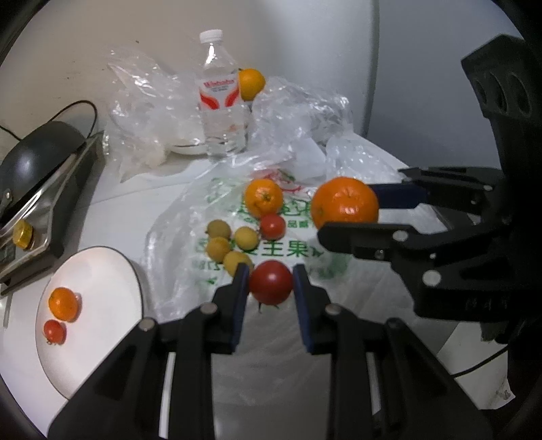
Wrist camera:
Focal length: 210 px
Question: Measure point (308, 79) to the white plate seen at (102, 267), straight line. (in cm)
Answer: 74.4 cm

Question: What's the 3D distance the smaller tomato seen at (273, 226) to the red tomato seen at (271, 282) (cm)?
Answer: 10.8 cm

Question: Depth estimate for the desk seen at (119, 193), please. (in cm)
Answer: 30.1 cm

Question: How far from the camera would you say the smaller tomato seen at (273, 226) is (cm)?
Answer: 21.2 cm

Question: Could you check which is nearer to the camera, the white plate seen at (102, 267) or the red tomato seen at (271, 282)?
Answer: The red tomato

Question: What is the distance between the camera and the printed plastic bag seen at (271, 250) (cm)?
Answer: 21.4 cm

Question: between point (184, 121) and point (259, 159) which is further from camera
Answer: Point (184, 121)

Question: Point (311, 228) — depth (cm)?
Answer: 23.4 cm

